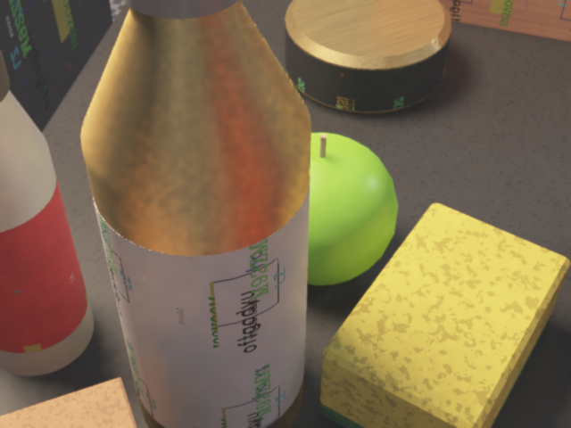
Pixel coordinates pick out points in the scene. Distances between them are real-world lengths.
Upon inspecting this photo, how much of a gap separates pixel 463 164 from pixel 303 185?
19.5 cm

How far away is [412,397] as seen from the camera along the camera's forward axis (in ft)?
0.894

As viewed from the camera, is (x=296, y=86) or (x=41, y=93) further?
(x=41, y=93)

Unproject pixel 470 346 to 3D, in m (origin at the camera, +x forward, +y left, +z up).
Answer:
(0.286, -0.062, -0.044)

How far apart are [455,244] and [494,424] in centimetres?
6.7

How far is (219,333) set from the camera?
24.4 centimetres

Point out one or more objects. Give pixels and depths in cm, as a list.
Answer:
- sponge [442,328]: 29.1 cm

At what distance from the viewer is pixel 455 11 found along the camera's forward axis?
19.10 inches

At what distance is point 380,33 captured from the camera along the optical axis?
421mm

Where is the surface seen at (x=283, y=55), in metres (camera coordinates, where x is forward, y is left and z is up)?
(0.468, 0.001, 0.087)

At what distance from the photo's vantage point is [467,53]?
1.541 ft

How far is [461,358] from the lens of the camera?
0.282 meters

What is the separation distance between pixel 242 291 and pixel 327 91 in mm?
210

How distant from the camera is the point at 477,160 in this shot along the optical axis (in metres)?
0.408

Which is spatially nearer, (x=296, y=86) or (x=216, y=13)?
(x=216, y=13)

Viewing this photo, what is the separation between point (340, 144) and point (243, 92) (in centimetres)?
13.3

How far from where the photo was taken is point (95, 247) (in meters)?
0.369

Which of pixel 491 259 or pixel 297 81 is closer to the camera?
pixel 491 259
